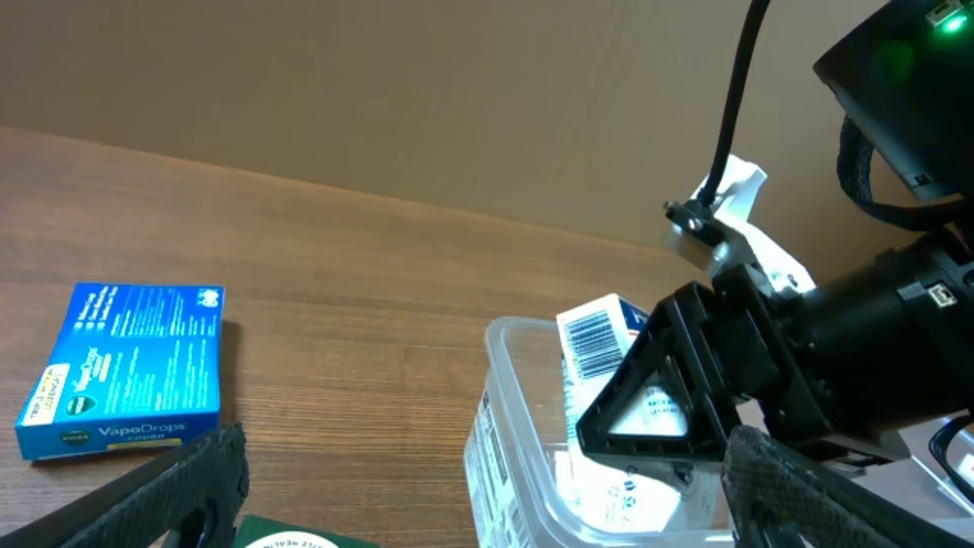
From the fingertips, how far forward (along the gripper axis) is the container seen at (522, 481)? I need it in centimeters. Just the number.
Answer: 7
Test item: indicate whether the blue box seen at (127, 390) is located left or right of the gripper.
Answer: left
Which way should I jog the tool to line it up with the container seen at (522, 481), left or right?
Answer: right
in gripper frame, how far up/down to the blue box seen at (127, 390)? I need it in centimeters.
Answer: 9 down
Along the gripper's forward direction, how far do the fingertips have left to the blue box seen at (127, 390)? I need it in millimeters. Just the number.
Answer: 125
